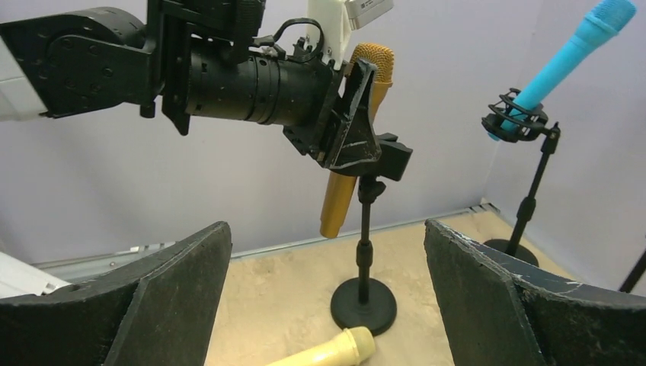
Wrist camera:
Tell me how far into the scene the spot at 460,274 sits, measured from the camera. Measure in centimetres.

Looks like 10 centimetres.

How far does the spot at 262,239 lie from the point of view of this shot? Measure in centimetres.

Looks like 74 centimetres.

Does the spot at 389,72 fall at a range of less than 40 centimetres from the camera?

Yes

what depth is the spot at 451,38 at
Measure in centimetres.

Depth: 62 centimetres.

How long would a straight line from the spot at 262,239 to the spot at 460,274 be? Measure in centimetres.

Around 67 centimetres.

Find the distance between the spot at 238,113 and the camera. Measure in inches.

About 10 inches.

